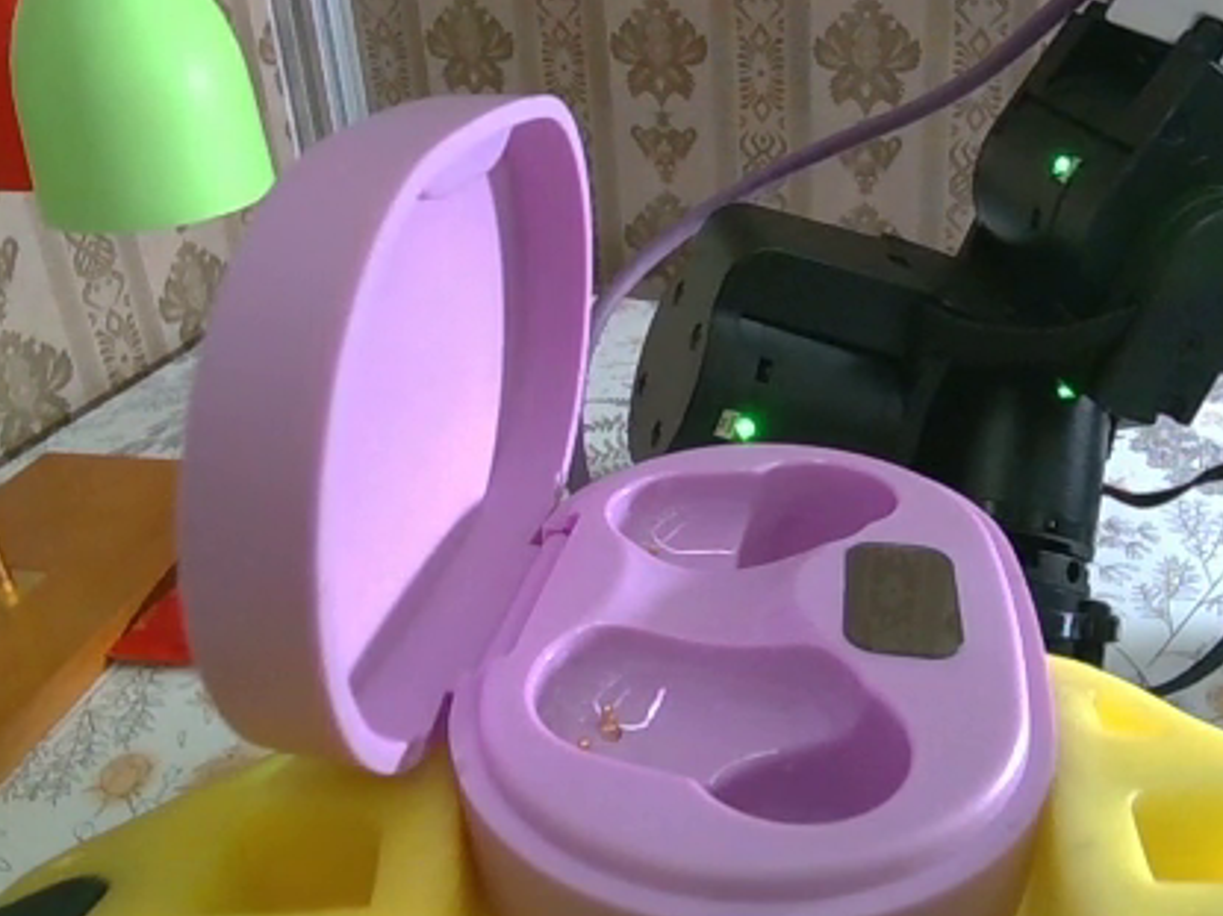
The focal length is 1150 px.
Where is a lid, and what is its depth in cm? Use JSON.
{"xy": [393, 354], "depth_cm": 8.0}
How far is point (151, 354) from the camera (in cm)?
72.6
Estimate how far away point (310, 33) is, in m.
0.81
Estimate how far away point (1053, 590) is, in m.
0.28
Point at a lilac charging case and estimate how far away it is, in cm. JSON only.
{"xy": [811, 746], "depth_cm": 7.2}
